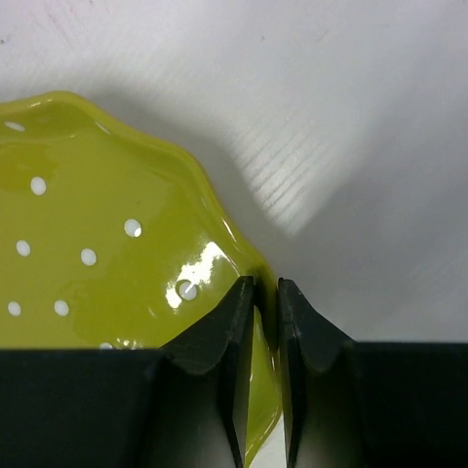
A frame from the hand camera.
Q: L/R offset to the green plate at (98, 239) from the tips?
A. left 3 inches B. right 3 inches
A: A.
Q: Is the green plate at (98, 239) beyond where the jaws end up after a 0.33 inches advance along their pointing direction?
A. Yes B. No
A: A.
